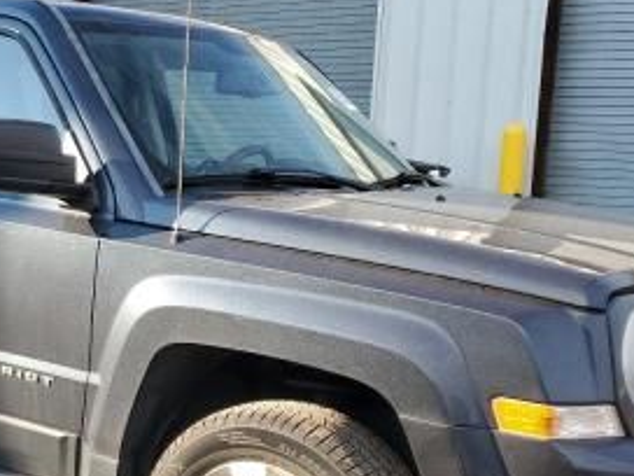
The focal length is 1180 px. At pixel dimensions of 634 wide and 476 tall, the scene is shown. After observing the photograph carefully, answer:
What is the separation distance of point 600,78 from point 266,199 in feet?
25.3

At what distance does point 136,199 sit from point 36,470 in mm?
858

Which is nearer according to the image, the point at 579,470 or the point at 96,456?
the point at 579,470

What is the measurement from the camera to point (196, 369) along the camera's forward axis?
320 centimetres

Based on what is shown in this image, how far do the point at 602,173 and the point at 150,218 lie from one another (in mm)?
7943

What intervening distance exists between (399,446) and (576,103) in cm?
812

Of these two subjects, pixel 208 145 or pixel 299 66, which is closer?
pixel 208 145

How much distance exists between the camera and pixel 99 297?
10.6 feet

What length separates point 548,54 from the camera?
10.6 meters

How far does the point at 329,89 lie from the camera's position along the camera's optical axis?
457cm

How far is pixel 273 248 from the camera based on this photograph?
3065 millimetres

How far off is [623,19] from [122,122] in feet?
25.4

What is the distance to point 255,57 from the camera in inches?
168

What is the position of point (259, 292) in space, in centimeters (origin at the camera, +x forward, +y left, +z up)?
(296, 14, -14)

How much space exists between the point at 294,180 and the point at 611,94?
7365 mm

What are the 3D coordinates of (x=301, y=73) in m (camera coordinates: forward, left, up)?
(4.45, 0.06, 0.60)

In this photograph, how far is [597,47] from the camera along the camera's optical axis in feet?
34.6

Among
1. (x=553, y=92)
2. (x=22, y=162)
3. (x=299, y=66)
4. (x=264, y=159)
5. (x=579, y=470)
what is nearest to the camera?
(x=579, y=470)

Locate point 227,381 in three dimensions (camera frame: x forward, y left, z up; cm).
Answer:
(329, 25, -40)

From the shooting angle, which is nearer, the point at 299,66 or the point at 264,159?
the point at 264,159

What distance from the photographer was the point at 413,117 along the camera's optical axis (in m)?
11.2

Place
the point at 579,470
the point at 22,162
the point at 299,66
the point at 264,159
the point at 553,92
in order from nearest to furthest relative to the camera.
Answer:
1. the point at 579,470
2. the point at 22,162
3. the point at 264,159
4. the point at 299,66
5. the point at 553,92

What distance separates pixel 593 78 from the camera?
34.8 feet
